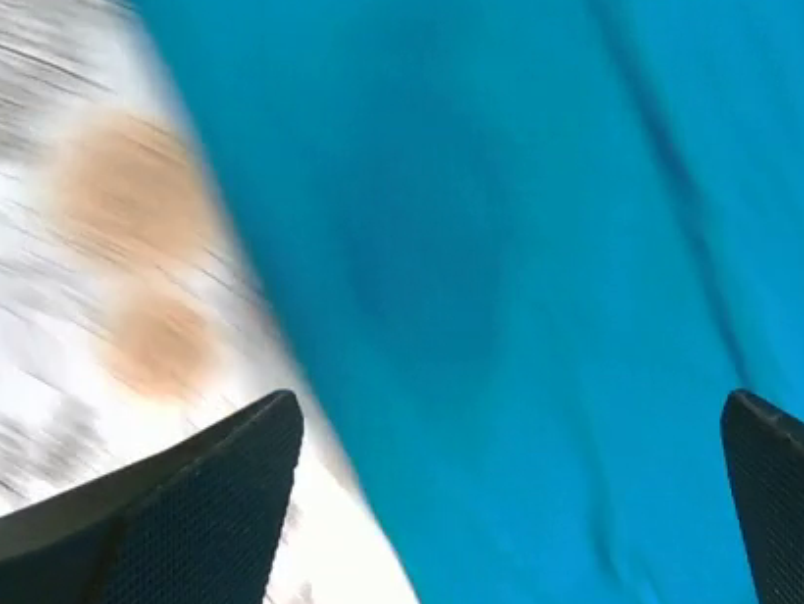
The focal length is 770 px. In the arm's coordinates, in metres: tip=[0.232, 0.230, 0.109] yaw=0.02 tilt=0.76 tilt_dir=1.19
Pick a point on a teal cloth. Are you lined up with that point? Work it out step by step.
Teal cloth: at (561, 104)
Going straight down, the gripper lands at: (409, 321)
Error right in the picture: about 0.046 m
Error up in the picture: about 0.064 m
Picture right, in the arm's axes = (cos(yaw), sin(yaw)) = (cos(0.02), sin(0.02)) = (1.000, 0.020)
Picture up, in the arm's axes = (-sin(yaw), cos(yaw)) = (-0.020, 1.000)
Move = error right * picture right + error up * picture up = 0.046 * (1.000, 0.020) + 0.064 * (-0.020, 1.000) = (0.045, 0.065) m
Goal = tip + move = (0.232, 0.230) + (0.045, 0.065) = (0.277, 0.295) m
Length of the move = sqrt(0.045^2 + 0.065^2) = 0.079 m
Lined up (within 0.02 m)? 0.079 >= 0.02, so no
